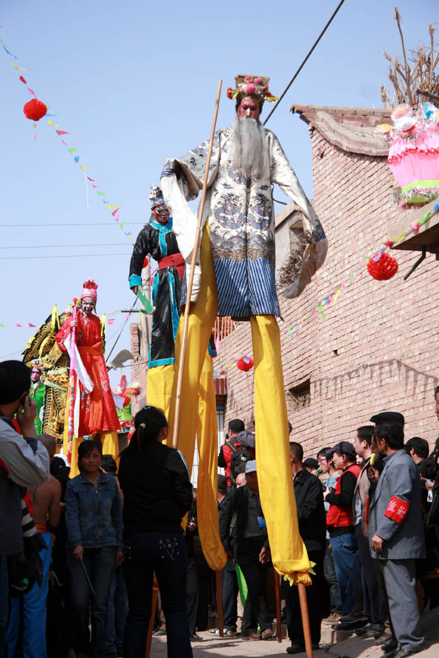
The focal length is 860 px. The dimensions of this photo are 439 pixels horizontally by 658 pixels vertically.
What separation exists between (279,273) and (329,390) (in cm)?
378

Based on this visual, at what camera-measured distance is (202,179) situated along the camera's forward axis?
5742 mm

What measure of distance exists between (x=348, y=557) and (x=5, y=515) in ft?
14.1

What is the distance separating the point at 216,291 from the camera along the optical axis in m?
5.70

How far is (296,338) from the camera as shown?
522 inches

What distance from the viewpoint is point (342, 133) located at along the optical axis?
11.8m

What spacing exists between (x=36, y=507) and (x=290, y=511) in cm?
177

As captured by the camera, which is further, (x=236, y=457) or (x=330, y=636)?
(x=236, y=457)

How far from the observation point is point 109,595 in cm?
630

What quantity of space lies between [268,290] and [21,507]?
7.80 ft

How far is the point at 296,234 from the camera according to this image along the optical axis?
14.9 m

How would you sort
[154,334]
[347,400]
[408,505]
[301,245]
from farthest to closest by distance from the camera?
1. [301,245]
2. [347,400]
3. [154,334]
4. [408,505]

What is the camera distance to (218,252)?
5.67 metres

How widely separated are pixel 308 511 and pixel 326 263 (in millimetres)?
5993

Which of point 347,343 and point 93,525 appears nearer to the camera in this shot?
point 93,525

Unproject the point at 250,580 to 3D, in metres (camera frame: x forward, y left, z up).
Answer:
(7.51, -0.27, -2.19)

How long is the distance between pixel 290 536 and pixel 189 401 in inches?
41.1

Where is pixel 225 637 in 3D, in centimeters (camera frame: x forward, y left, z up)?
(802, -5, -286)

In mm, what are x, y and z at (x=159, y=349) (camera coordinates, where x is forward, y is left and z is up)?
(6605, 462, -160)

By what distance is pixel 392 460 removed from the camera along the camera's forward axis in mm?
5715

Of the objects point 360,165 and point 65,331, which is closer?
point 65,331

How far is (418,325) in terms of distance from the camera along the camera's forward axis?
965 cm

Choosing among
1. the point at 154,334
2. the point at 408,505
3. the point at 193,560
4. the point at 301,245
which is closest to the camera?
the point at 408,505
